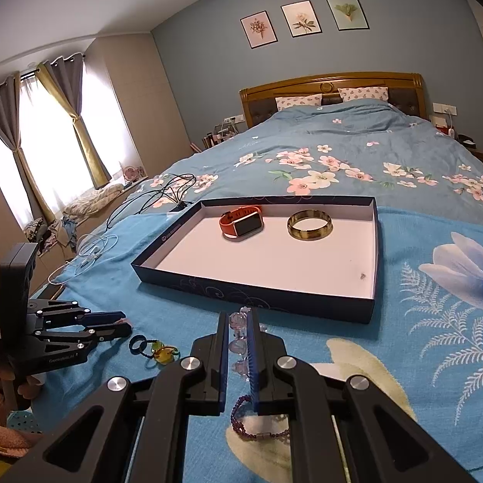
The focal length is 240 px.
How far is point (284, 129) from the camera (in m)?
1.431
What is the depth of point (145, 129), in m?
2.252
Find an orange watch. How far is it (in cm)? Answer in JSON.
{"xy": [244, 220], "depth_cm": 33.2}
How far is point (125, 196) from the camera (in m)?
2.215
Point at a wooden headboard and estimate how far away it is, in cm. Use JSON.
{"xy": [259, 103], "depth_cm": 199.0}
